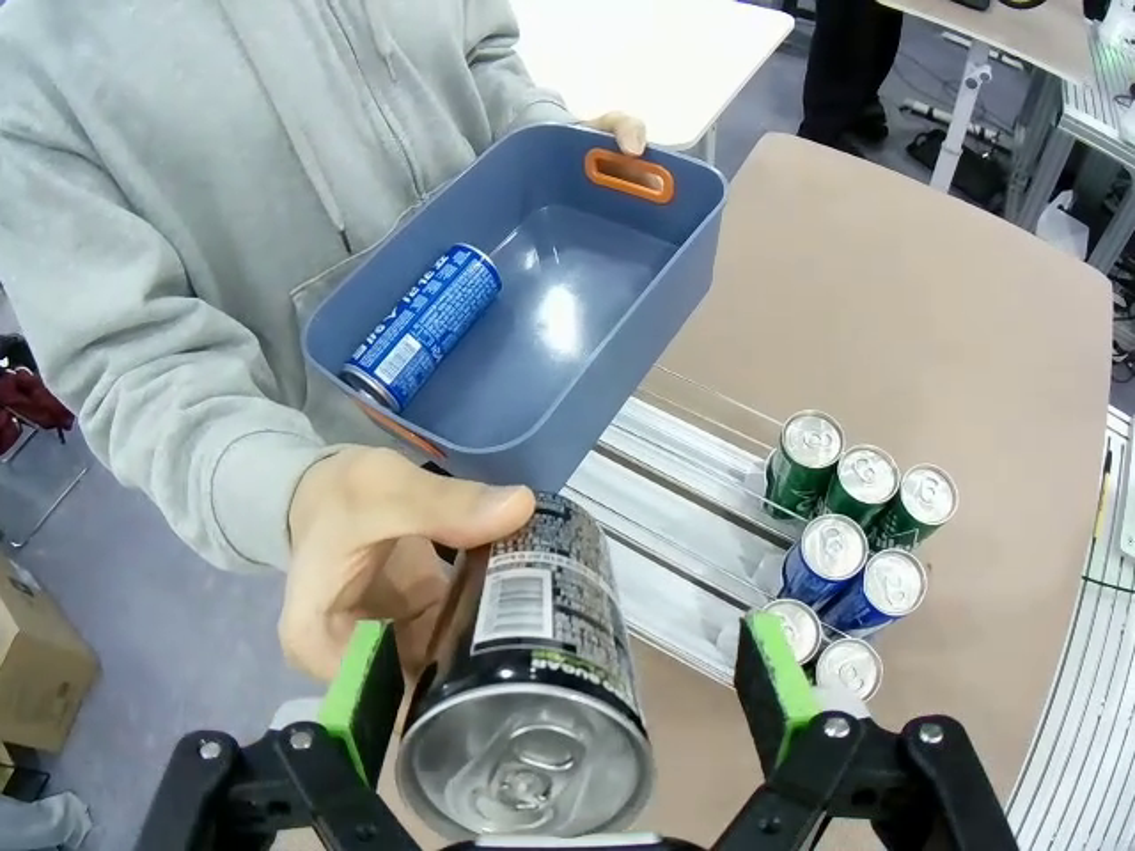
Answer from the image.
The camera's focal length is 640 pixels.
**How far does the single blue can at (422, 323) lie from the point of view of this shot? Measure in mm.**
~439 millimeters

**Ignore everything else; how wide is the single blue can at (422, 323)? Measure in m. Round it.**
~0.05 meters

